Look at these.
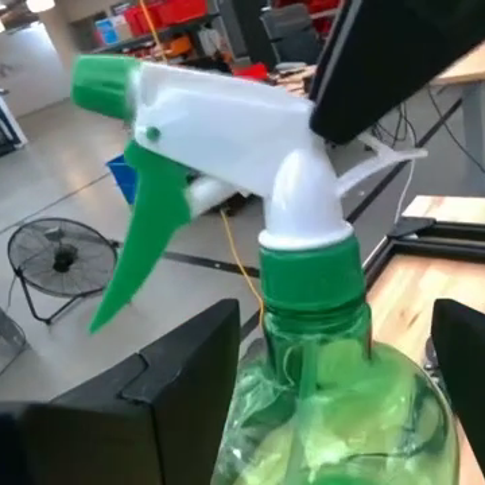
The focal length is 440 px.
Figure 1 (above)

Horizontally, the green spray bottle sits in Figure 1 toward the right.
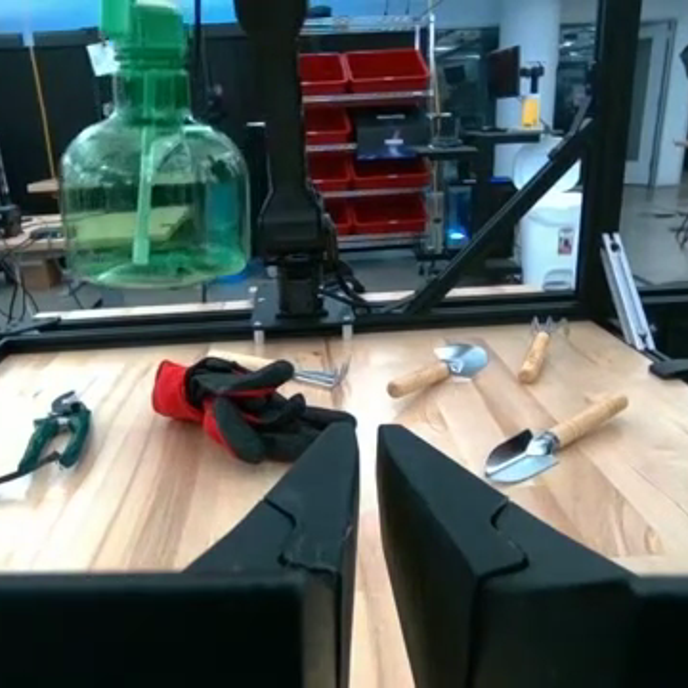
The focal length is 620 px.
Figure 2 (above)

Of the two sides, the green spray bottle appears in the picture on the left.
